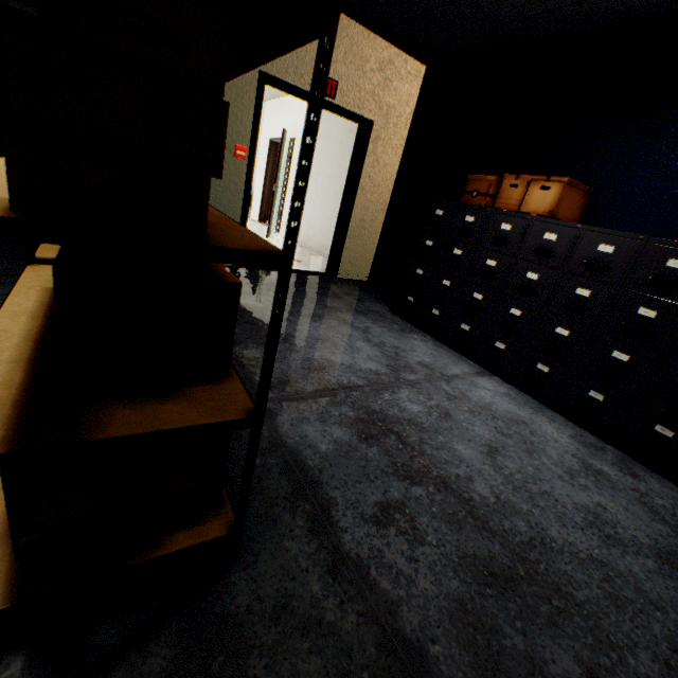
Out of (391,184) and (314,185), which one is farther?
(314,185)

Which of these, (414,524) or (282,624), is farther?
(414,524)

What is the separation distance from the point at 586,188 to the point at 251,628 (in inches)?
137

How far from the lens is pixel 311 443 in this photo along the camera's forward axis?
5.35ft

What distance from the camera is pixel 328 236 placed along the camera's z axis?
21.5 feet

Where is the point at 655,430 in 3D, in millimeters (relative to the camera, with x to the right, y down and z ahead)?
(1999, 579, 2143)

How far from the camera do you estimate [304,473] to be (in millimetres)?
1447

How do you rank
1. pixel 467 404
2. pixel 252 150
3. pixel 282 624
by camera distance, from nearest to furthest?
1. pixel 282 624
2. pixel 467 404
3. pixel 252 150

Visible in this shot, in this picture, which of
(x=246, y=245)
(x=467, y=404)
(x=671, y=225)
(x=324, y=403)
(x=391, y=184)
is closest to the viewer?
(x=246, y=245)

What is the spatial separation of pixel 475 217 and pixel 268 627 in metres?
3.31

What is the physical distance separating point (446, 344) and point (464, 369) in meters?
0.51

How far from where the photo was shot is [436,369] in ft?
9.34

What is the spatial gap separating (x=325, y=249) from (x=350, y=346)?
424 centimetres

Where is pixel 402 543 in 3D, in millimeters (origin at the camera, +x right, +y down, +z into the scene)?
(232, 753, 1246)

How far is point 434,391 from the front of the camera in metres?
2.46

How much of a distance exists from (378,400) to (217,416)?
4.71ft

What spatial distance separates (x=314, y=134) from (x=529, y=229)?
2723mm

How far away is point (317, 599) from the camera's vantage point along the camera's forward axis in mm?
1008

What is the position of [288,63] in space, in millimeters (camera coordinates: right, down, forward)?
(-550, -3016, 3705)

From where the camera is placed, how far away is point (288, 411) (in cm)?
182

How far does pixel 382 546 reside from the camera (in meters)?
1.22

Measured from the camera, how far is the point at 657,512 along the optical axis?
5.85 feet

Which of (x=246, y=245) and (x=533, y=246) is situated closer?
(x=246, y=245)
